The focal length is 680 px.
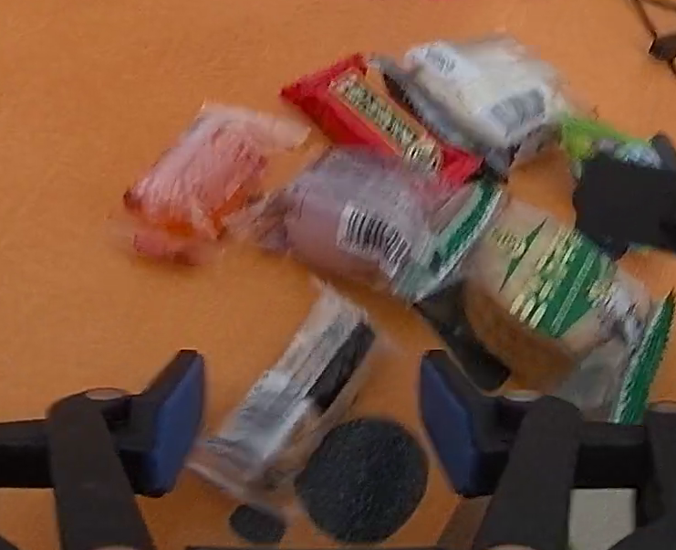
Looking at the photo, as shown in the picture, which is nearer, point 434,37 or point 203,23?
point 203,23

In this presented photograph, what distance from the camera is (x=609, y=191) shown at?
0.486 ft

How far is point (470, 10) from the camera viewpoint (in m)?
0.322

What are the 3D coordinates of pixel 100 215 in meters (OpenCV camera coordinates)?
(-0.073, -0.017, 0.199)

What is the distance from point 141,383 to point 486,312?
9.4cm

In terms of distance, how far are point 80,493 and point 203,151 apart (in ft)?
0.447

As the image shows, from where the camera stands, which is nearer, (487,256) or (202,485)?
(202,485)

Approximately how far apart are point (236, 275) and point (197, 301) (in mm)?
15

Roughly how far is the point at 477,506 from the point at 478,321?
52 mm

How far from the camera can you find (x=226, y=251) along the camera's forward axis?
0.201 metres

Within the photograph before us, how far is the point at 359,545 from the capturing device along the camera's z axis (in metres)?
0.156

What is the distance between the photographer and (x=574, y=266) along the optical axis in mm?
195

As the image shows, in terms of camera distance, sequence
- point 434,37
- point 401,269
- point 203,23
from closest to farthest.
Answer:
point 401,269 → point 203,23 → point 434,37

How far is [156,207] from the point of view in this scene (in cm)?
18.0

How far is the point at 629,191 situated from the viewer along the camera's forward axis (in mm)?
143

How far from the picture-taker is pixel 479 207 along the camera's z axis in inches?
8.08

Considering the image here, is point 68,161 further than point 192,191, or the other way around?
point 68,161

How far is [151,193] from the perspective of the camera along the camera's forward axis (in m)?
0.181

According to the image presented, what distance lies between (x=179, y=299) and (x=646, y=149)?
0.570ft

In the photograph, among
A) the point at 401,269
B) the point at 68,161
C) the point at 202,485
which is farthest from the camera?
the point at 68,161

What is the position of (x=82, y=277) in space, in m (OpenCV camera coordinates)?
(-0.072, 0.002, 0.184)

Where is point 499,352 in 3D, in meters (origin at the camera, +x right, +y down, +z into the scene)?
(0.046, 0.023, 0.191)

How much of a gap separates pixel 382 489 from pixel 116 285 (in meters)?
0.092
